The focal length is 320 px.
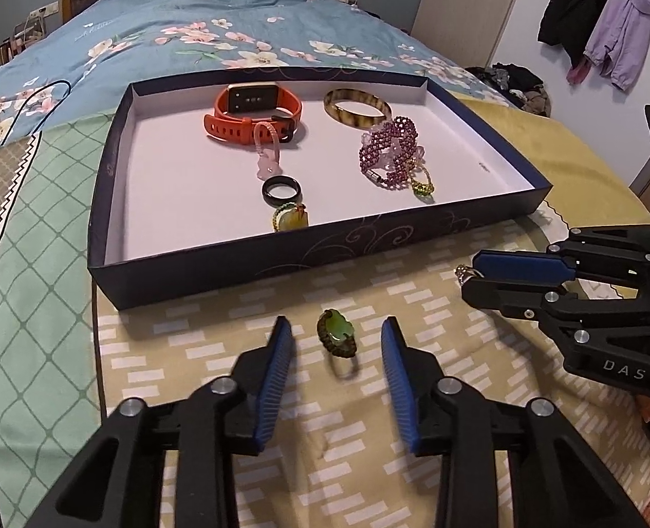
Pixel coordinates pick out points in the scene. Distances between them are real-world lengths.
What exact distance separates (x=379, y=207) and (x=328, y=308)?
78 millimetres

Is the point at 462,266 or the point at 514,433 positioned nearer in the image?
the point at 514,433

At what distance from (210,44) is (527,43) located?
1.804m

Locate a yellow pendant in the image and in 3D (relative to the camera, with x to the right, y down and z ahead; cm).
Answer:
(290, 219), at (-1.7, -2.1, 14.9)

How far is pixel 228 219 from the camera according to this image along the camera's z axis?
161 mm

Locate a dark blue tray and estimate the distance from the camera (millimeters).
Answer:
(210, 270), 123 millimeters

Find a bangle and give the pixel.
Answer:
(356, 107)

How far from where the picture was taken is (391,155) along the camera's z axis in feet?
0.695

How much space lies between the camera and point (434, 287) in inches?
6.28

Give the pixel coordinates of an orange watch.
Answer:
(251,113)

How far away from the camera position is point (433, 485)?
99 mm

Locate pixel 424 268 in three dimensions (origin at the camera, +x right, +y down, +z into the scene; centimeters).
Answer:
(5.4, 0.3, 16.6)

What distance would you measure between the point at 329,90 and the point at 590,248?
0.819 feet

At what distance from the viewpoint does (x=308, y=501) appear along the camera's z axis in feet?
0.297

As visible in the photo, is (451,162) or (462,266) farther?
(451,162)

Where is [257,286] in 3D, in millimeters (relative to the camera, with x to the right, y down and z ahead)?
(-31, 10, 142)

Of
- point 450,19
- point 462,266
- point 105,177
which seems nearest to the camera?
point 105,177

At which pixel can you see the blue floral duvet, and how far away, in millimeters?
(189, 18), 587 millimeters

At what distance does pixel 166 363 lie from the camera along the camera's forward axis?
112 mm

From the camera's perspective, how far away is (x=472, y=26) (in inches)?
59.40

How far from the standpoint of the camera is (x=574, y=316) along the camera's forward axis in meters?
0.103

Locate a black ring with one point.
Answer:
(282, 189)

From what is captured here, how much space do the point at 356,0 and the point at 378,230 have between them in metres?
2.515
